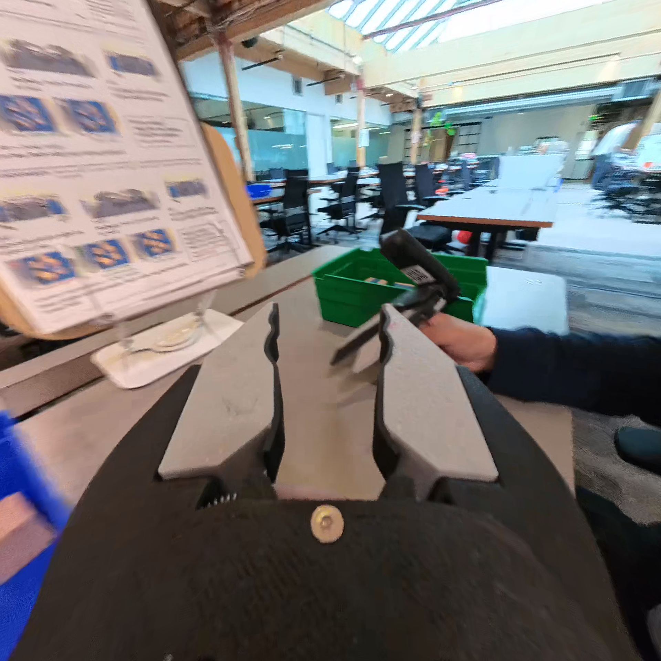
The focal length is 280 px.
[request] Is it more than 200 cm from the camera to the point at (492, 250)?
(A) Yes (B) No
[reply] A
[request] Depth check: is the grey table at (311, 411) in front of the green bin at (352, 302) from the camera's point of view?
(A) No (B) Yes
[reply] B
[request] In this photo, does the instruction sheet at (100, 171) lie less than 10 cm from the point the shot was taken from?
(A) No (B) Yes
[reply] A
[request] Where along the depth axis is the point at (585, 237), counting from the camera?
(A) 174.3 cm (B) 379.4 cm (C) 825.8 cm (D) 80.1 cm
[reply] B
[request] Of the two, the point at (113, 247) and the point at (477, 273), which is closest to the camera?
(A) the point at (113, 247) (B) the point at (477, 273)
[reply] A
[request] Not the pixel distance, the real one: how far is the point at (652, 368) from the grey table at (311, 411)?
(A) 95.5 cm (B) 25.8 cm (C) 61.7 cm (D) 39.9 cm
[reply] D
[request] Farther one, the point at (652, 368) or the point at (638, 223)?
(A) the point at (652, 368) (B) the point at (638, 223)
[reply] B
